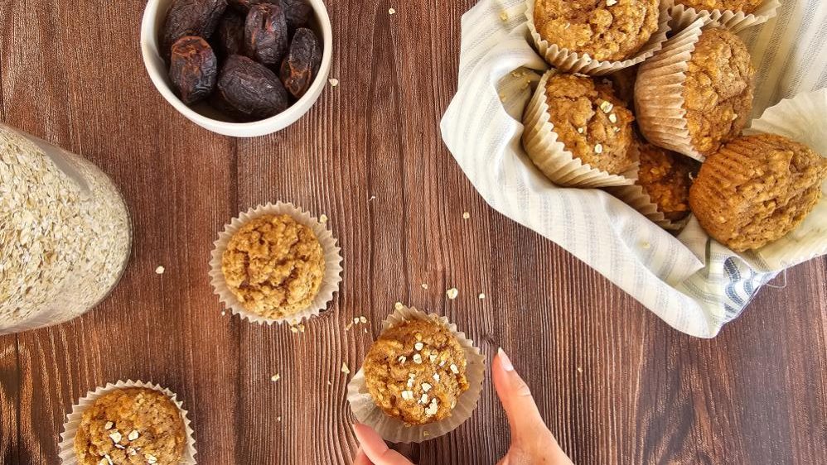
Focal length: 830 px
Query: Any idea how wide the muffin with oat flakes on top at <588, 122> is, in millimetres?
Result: Probably around 64 millimetres.
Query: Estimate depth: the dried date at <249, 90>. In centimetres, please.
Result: About 44.0 centimetres.
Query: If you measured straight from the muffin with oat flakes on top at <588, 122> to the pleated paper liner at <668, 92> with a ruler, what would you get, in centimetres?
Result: Estimated: 4.4 centimetres.
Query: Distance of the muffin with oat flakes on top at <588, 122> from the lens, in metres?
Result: Roughly 0.434 metres.
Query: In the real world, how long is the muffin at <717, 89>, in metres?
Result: Approximately 0.065 metres.
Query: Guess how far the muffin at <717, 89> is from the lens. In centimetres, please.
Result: It's roughly 42.8 centimetres from the lens.
